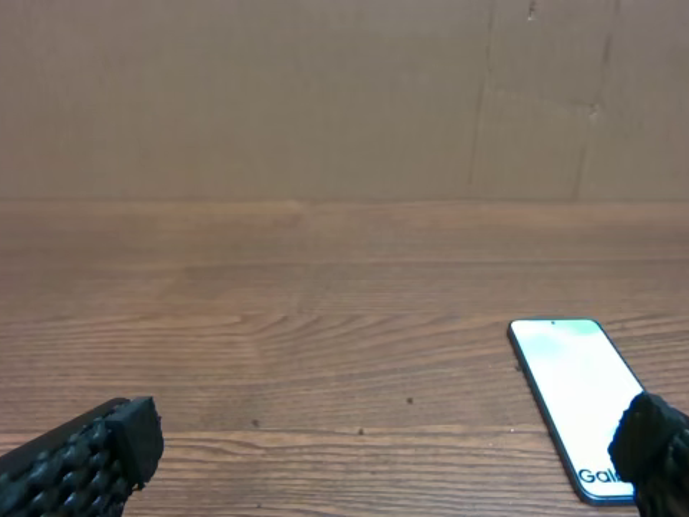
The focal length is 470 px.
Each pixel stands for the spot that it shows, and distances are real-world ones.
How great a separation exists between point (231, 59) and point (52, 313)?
0.325 metres

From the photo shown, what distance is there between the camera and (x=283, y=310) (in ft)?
1.347

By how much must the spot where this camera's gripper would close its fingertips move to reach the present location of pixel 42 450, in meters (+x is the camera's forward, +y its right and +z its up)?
(-0.028, -0.046, 0.007)

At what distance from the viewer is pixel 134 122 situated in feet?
1.884

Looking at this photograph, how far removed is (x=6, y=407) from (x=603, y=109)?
655 millimetres

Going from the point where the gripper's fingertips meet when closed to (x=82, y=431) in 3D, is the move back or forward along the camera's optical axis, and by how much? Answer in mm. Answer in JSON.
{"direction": "back", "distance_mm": 23}

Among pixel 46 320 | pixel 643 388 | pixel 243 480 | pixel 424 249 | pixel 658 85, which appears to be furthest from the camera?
pixel 658 85

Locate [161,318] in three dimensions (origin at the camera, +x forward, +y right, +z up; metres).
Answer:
(0.404, -0.155, -0.051)

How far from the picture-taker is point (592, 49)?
0.521 metres

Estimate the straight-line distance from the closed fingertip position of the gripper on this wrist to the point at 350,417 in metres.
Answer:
0.224

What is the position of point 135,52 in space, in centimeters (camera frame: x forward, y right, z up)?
(53.6, -23.5, 23.2)

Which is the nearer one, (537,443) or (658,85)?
(537,443)

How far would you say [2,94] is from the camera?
1.839ft

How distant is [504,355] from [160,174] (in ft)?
1.551

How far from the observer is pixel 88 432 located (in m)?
0.073

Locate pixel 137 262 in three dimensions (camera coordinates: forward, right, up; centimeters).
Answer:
(48.6, -21.1, -0.4)

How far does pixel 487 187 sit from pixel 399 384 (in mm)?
359

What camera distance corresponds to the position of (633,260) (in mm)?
472

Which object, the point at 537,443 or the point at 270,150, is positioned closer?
the point at 537,443

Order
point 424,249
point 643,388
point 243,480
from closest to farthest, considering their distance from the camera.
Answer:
point 243,480 → point 643,388 → point 424,249

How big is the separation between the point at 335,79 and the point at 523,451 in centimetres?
43.8

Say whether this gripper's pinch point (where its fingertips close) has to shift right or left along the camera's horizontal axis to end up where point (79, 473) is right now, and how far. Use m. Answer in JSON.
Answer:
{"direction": "left", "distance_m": 0.044}

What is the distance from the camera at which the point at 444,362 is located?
0.350 meters

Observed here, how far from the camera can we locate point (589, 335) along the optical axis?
1.168ft

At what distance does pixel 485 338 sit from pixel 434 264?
11.7 centimetres

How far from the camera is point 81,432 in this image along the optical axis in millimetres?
72
